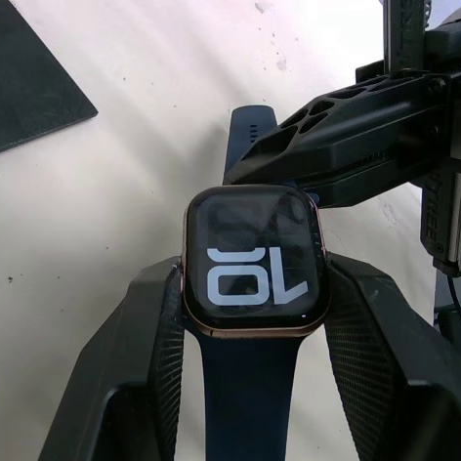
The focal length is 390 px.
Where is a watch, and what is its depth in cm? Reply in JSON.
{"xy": [255, 271], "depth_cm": 8.9}
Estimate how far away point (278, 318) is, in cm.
8.2
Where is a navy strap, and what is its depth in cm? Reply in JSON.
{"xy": [248, 371], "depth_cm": 8.8}
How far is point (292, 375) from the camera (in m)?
0.090
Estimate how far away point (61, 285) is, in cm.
12.7
